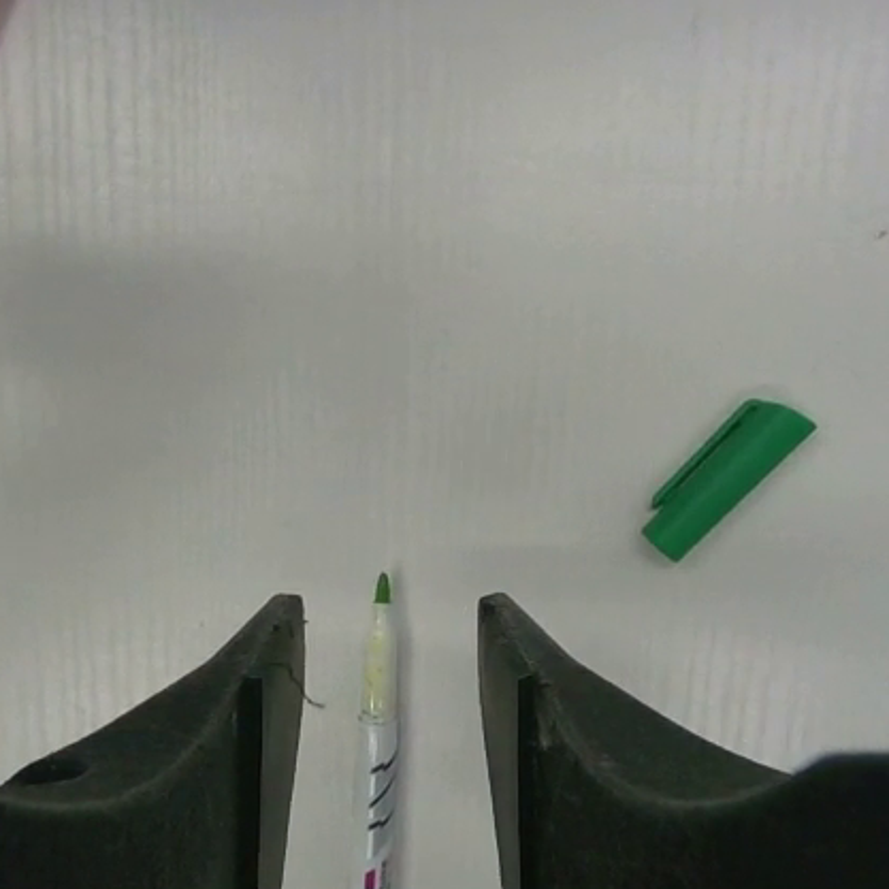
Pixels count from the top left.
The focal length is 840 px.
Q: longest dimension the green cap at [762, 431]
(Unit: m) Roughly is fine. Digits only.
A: 0.04
